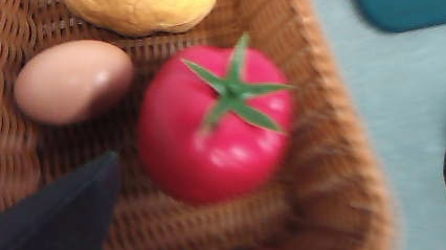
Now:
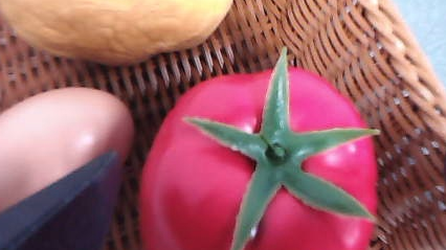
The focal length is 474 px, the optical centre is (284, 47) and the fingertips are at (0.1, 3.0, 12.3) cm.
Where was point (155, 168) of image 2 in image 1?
[155, 89]
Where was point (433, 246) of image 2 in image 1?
[318, 180]
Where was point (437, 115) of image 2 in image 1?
[332, 94]
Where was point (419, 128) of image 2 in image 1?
[320, 102]
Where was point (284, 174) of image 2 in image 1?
[233, 104]
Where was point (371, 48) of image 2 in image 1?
[298, 50]
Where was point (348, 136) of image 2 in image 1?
[276, 88]
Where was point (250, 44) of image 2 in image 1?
[220, 39]
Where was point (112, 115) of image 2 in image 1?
[123, 65]
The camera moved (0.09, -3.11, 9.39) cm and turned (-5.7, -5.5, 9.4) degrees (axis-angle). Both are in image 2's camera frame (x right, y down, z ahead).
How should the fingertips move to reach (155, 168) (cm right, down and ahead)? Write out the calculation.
Same point in image 1: (155, 89)
Lens distortion: small
Without the rotation = (155, 89) rotated by (5.7, 5.5, -9.4) degrees = (208, 58)
Parallax in y = 58 - 168 = -110 px
Pixels from centre = 58 - 47 = 11 px
Depth = (focal length * move down - pixels from centre * move ahead) / parallax = (474 * (-3.11) - 11 * 9.39) / (-110) = (-1474.14 - 103.29) / (-110) = -1577.43 / (-110) = 14.3 cm
Right of the camera = (x - centre x) * depth / focal length = (155 - 284) * 14.3 / 474 = -3.9 cm
Down from the camera = (y - centre y) * depth / focal length = (168 - 47) * 14.3 / 474 = 3.7 cm
From the fingertips = (right, down, depth) - fingertips = (-3.9, 3.7, 14.3) - (0.1, 3.0, 12.3) = (-4.0, 0.7, 2.0) cm
Would the fingertips close on that exact spot? no
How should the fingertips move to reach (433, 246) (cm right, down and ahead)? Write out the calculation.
Same point in image 1: (318, 180)
Lens distortion: small
Without the rotation = (318, 180) rotated by (5.7, 5.5, -9.4) degrees = (380, 121)
Parallax in y = 121 - 246 = -125 px
Pixels from centre = 121 - 47 = 74 px
Depth = (focal length * move down - pixels from centre * move ahead) / parallax = (474 * (-3.11) - 74 * 9.39) / (-125) = (-1474.14 - 694.86) / (-125) = -2169 / (-125) = 17.4 cm
Right of the camera = (x - centre x) * depth / focal length = (433 - 284) * 17.4 / 474 = 5.5 cm
Down from the camera = (y - centre y) * depth / focal length = (246 - 47) * 17.4 / 474 = 7.3 cm
From the fingertips = (right, down, depth) - fingertips = (5.5, 7.3, 17.4) - (0.1, 3.0, 12.3) = (5.4, 4.3, 5.1) cm
Would the fingertips close on that exact spot? no
